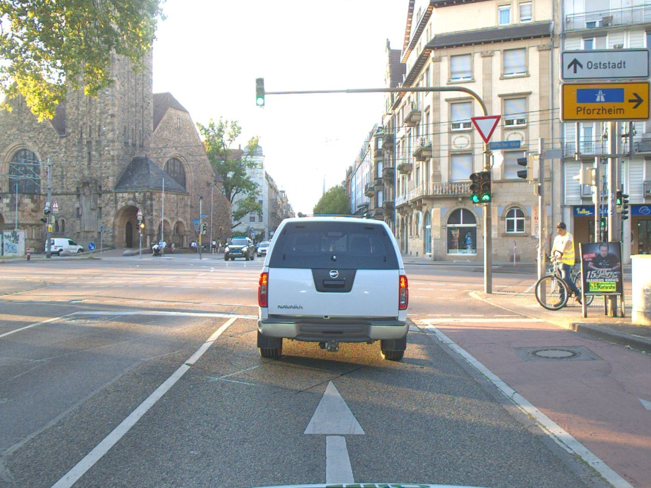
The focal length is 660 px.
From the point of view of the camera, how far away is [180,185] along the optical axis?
78738 mm

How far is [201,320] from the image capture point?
1189 centimetres

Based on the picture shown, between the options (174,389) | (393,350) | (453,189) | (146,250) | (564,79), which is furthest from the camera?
(146,250)

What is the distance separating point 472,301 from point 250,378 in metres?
9.57

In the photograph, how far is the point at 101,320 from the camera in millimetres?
12127

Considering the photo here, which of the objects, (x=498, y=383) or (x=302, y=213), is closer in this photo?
(x=498, y=383)

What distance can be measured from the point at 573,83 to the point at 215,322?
7383mm

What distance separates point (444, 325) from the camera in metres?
11.6

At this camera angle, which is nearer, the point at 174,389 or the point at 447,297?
the point at 174,389

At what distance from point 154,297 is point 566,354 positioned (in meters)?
11.5

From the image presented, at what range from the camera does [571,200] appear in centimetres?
4559

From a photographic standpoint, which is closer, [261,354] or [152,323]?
[261,354]

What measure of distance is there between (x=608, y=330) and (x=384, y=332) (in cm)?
410

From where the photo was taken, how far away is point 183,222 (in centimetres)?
7814

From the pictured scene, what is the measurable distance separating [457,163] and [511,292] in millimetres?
32004

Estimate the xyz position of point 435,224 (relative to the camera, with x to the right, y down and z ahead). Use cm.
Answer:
(832, -140, 4931)

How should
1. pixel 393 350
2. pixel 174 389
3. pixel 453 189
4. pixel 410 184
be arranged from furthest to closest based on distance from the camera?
1. pixel 410 184
2. pixel 453 189
3. pixel 393 350
4. pixel 174 389

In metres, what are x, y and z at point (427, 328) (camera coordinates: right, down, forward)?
(1.76, 1.40, 11.35)

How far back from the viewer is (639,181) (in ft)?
144

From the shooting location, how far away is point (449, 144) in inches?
1927

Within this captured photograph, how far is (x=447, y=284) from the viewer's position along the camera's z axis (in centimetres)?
2097

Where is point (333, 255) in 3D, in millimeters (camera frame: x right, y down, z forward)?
(113, 145, 8617)

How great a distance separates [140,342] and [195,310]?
4.38m
